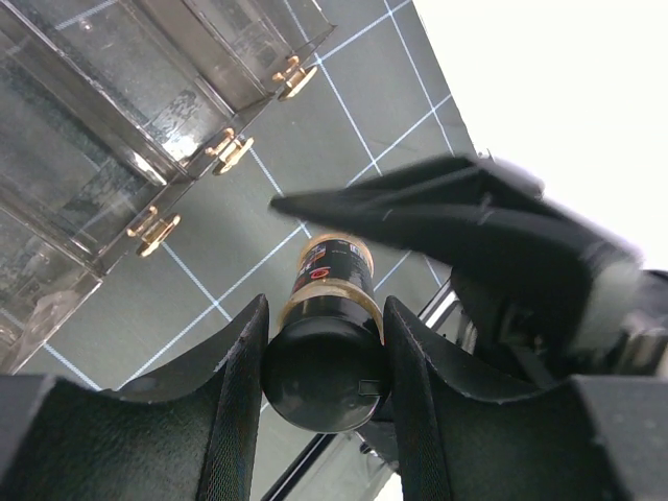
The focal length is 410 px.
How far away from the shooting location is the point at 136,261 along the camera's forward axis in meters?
0.307

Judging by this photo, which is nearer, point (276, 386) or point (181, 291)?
point (276, 386)

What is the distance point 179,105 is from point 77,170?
0.086 m

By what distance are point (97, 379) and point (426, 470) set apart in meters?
0.297

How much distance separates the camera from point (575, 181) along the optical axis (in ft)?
1.751

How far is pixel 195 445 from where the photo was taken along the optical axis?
0.064 metres

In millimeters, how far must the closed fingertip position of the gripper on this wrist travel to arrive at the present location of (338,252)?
36

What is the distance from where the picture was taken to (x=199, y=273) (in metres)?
0.334

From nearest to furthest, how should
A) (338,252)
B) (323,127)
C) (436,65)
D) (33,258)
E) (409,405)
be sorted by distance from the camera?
(409,405)
(338,252)
(33,258)
(323,127)
(436,65)

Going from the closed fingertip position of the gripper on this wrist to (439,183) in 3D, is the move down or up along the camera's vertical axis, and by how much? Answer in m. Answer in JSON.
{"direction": "up", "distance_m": 0.046}

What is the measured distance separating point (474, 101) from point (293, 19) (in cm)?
24.5

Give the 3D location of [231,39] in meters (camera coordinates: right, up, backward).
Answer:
(-0.083, 0.170, -0.324)

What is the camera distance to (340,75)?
0.385 meters

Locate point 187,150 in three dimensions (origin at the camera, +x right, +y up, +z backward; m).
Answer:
(-0.115, 0.079, -0.317)

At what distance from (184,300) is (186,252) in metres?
0.039

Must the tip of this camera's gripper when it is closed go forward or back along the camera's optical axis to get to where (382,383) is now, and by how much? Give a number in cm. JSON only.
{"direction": "back", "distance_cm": 2.9}

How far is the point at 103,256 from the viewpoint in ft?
0.905

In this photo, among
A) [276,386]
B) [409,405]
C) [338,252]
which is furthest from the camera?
[338,252]

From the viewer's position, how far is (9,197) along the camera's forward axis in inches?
10.20

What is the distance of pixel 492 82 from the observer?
0.503 m

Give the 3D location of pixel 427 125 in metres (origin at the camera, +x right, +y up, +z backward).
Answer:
(0.102, 0.141, -0.453)

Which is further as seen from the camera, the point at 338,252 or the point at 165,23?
the point at 165,23

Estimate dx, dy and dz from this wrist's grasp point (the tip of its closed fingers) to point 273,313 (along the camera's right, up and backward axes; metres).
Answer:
(-0.052, -0.037, -0.226)

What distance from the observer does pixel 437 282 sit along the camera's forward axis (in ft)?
1.617

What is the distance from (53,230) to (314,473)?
13.01 inches

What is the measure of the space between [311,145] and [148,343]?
0.716 feet

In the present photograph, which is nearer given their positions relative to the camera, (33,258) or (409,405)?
(409,405)
